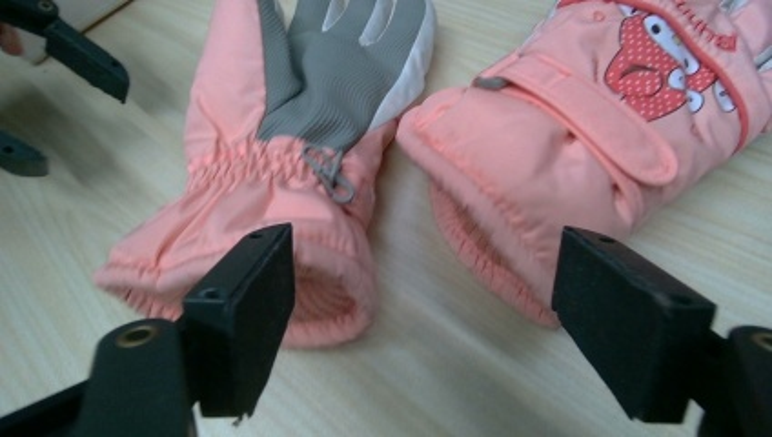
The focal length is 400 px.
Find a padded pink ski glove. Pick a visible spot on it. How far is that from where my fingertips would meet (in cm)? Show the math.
Where the fingertips would meet: at (416, 241), depth: about 11.2 cm
Padded pink ski glove: at (589, 128), depth: about 12.6 cm
Ahead = object depth - fingertip depth = 12.6 - 11.2 = 1.4 cm
Right of the fingertips: about 5.7 cm
Down from the fingertips: about -3.5 cm
Distance = sqrt(ahead^2 + right^2 + down^2) = sqrt(1.4^2 + 5.7^2 + (-3.5)^2) = 6.8 cm
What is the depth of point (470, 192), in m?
0.12
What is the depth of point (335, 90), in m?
0.16
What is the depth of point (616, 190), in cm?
12.7
